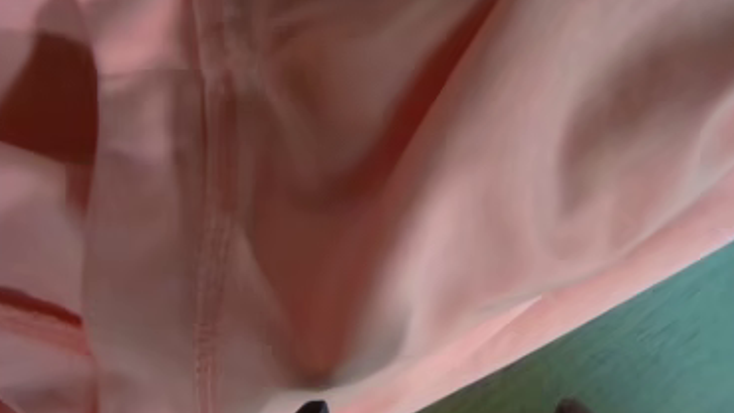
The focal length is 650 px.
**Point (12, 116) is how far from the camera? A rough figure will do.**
From the viewpoint of this photo, point (12, 116) is 10 centimetres away.

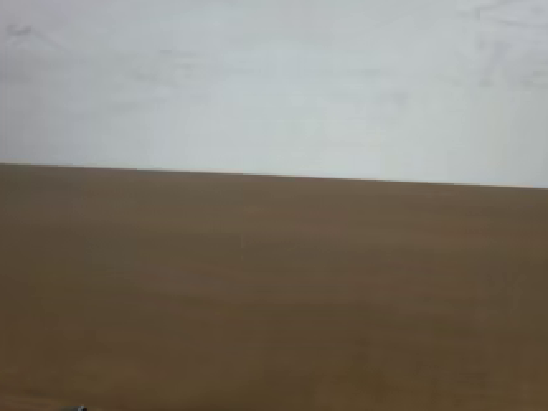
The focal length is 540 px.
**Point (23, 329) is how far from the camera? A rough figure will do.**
From the viewpoint of this photo, point (23, 329) is 43 centimetres away.

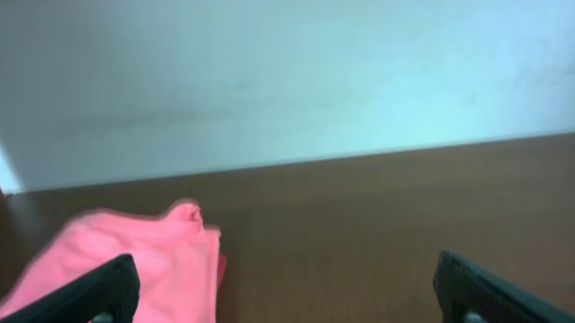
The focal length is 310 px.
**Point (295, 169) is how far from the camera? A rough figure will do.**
From the viewpoint of this photo, point (295, 169) is 62 centimetres away.

